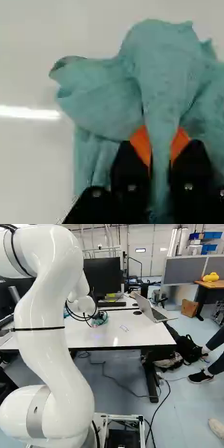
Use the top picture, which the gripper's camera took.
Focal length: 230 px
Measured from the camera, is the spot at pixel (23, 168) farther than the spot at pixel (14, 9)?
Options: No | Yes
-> No
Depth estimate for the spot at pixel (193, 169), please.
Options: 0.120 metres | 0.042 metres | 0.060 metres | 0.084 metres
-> 0.120 metres
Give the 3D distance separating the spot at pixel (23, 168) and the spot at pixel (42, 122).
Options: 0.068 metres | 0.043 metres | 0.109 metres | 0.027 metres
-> 0.043 metres
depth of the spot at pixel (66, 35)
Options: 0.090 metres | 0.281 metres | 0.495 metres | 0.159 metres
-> 0.281 metres
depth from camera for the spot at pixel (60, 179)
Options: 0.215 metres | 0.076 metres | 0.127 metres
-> 0.215 metres
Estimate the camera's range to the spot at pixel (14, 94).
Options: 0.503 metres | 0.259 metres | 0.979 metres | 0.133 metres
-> 0.259 metres
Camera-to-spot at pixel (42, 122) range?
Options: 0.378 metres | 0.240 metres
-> 0.240 metres
